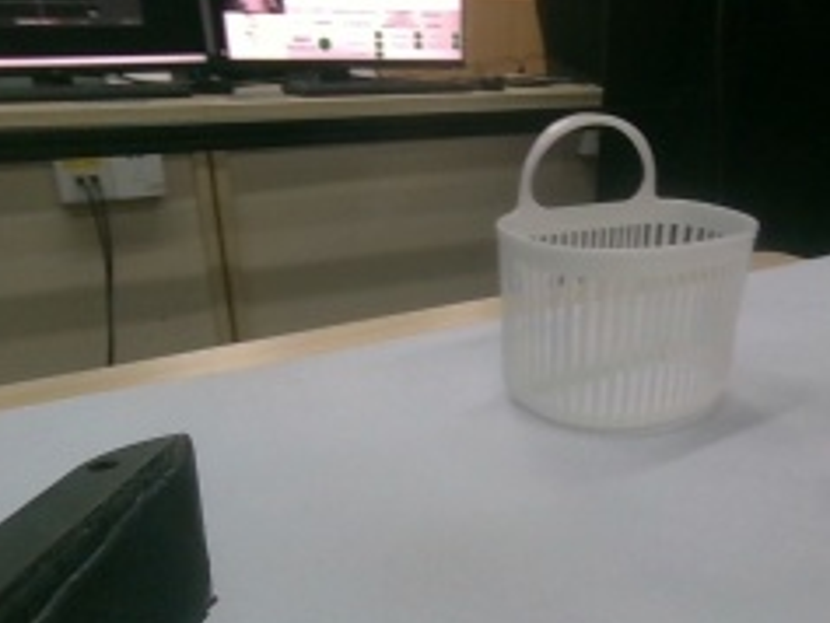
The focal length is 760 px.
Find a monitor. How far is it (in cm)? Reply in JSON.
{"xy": [288, 33], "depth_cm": 167.2}
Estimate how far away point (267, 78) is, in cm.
168.9
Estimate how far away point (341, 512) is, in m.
0.313
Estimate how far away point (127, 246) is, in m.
1.369
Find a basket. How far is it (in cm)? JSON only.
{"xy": [625, 271], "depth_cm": 33.4}
